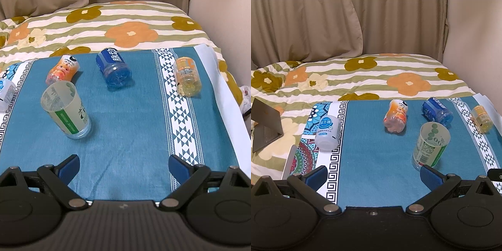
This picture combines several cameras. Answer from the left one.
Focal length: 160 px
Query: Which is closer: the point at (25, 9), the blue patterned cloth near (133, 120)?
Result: blue patterned cloth near (133, 120)
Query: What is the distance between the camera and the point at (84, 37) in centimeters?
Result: 77.1
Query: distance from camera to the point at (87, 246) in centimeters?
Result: 3.6
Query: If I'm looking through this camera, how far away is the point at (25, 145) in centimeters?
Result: 30.5
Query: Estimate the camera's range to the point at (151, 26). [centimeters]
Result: 79.9
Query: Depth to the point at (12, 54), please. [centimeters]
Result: 75.9
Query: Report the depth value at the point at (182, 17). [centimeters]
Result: 86.7
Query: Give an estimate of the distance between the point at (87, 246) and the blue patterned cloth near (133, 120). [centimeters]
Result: 29.5
